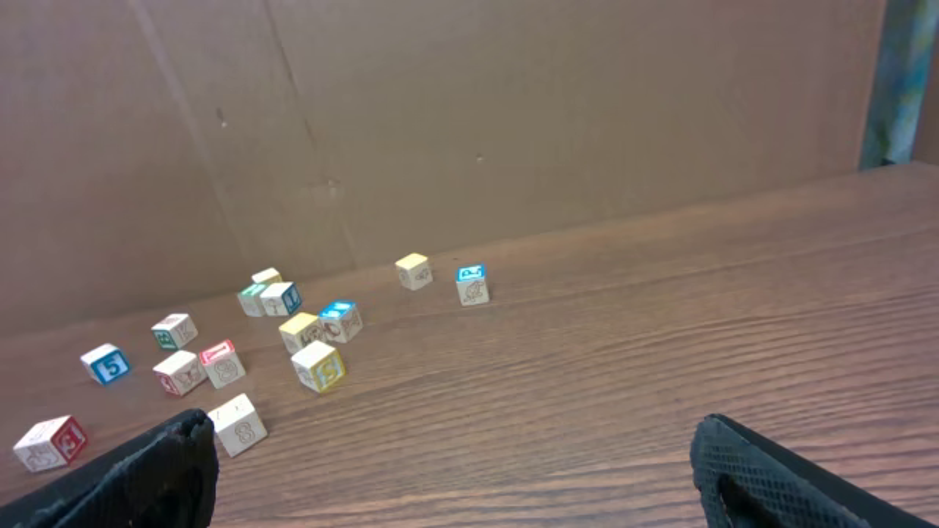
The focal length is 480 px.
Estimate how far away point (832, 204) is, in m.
0.522
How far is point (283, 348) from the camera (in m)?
0.497
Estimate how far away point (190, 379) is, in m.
0.456
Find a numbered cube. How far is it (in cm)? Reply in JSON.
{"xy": [239, 430], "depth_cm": 36.3}
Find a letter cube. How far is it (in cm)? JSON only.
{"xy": [223, 365], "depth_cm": 45.3}
